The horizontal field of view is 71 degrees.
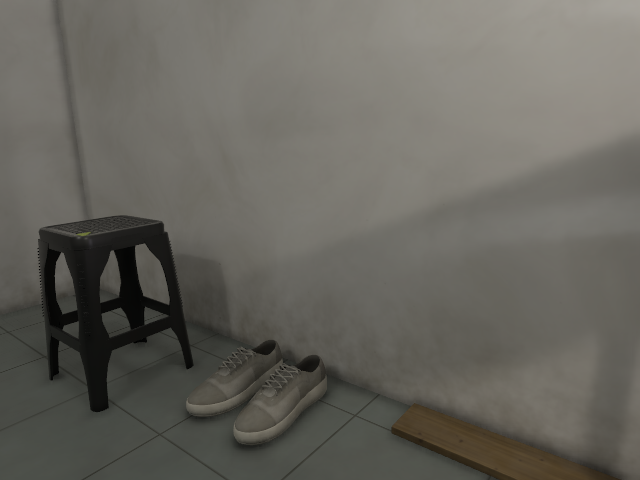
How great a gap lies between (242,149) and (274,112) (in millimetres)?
159

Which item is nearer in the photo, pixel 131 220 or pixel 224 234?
pixel 131 220

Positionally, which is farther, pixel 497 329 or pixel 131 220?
pixel 131 220

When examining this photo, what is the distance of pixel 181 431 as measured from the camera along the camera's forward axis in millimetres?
990

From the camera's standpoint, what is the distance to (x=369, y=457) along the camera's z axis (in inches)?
35.17

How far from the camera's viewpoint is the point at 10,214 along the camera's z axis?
66.55 inches

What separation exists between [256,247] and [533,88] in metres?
0.81

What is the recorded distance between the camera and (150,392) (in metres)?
1.15

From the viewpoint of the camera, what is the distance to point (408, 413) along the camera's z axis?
1.00 meters

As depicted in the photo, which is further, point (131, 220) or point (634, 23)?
point (131, 220)

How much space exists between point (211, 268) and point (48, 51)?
1112mm

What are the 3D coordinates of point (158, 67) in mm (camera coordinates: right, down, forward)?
(-509, -544, 1411)

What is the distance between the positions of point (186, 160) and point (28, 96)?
79.0 centimetres

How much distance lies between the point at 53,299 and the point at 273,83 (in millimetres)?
823

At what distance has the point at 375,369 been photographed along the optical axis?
3.622 ft

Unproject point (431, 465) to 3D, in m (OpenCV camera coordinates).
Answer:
(0.216, 0.437, 0.867)

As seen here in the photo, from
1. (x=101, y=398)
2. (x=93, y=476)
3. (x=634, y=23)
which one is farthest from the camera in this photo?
(x=101, y=398)

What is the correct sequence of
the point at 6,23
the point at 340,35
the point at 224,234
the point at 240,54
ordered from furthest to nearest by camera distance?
the point at 6,23 → the point at 224,234 → the point at 240,54 → the point at 340,35

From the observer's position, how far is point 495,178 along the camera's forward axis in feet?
2.75

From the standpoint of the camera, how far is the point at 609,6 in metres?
0.68

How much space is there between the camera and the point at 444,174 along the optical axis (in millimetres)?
898

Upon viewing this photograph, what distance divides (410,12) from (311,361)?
0.82 meters

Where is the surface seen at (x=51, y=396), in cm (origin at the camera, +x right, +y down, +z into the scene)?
(-68.5, 39.9, 114.2)
